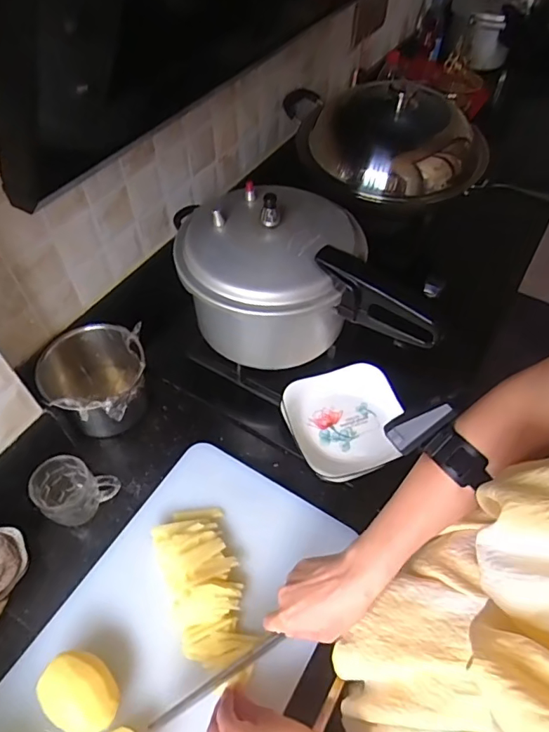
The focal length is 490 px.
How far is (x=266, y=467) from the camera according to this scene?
2.420ft

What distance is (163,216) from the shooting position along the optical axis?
0.855 meters

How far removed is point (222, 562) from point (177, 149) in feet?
2.137

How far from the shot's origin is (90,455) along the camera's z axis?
738 millimetres

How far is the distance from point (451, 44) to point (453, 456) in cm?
171.1

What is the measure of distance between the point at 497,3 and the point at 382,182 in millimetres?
1043

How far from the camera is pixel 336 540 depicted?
68.0cm

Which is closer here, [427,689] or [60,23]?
[427,689]

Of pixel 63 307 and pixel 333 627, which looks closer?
pixel 333 627

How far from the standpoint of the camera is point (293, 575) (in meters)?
0.522

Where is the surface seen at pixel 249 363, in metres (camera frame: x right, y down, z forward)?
(-0.038, -0.004, 0.738)

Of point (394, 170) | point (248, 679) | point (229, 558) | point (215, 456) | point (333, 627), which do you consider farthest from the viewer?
point (394, 170)

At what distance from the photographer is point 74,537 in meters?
0.696

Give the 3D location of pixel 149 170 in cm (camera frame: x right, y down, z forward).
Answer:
(-20.3, -31.8, 79.2)

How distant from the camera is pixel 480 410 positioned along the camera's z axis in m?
0.459

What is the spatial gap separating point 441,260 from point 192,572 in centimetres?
80.5

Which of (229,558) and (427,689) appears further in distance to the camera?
(229,558)

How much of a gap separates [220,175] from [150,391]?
0.467 metres

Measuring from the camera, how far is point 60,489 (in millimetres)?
699

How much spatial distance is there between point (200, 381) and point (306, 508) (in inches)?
15.76

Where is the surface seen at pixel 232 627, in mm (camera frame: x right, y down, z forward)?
(-52, 318, 594)

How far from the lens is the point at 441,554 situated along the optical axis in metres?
0.478

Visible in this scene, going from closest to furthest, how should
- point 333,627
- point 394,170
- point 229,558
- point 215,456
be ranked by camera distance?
point 333,627, point 229,558, point 215,456, point 394,170
